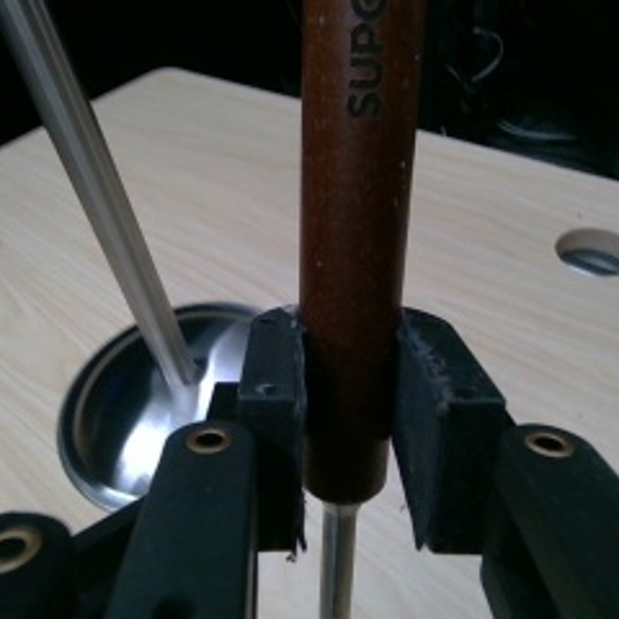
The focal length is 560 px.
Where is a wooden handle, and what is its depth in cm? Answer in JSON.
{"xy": [362, 32], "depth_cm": 7.3}
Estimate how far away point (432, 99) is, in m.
1.371
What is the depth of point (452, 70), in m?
1.440
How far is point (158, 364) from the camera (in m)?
0.298
